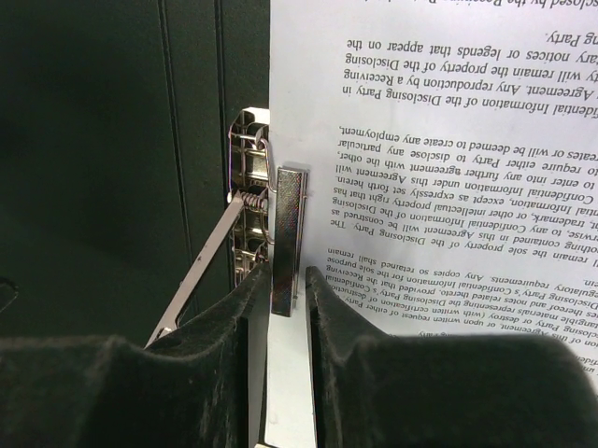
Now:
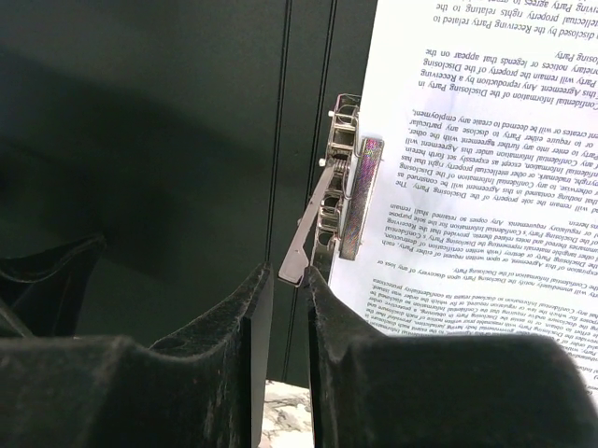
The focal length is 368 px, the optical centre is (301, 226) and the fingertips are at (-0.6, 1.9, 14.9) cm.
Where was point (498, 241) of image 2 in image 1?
[478, 301]
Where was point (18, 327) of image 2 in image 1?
out of view
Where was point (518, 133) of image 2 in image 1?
[495, 156]
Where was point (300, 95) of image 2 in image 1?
[196, 109]
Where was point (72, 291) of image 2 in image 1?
out of view
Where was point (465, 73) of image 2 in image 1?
[406, 72]
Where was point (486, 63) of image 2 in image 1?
[435, 57]
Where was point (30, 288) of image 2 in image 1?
out of view
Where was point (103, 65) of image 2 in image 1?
out of view
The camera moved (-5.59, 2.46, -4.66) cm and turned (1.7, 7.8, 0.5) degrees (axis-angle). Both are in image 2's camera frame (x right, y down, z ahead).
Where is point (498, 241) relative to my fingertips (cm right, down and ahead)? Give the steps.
In image 1: (478, 301)
Lens distortion: small
With the camera's turn undone = (478, 301) rotated by (-1.7, -7.8, -0.5) degrees = (421, 307)
Shift in x = 421 - 498 = -77 px
Pixels from centre = 421 - 301 = 120 px
Depth = (focal length * move right - pixels from centre * move ahead) / shift = (368 * (-5.59) - 120 * (-4.66)) / (-77) = (-2057.12 - (-559.2)) / (-77) = -1497.92 / (-77) = 19.5 cm
Right of the camera = (x - centre x) * depth / focal length = (498 - 301) * 19.5 / 368 = 10.4 cm
Down from the camera = (y - centre y) * depth / focal length = (241 - 226) * 19.5 / 368 = 0.8 cm
From the fingertips = (right, down, depth) - fingertips = (10.4, 0.8, 19.5) - (-0.6, 1.9, 14.9) = (11.0, -1.1, 4.6) cm
Between the fingers? no
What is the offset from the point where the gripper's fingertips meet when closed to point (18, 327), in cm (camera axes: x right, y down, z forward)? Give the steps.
In image 1: out of view, so can't triangulate
Depth ≈ 14.1 cm
Right of the camera ≈ -11.1 cm
Down from the camera ≈ 3.9 cm
From the fingertips = (right, down, depth) - fingertips = (-11.1, 3.9, 14.1) - (-0.6, 1.9, 14.9) = (-10.5, 2.0, -0.8) cm
Between the fingers? no
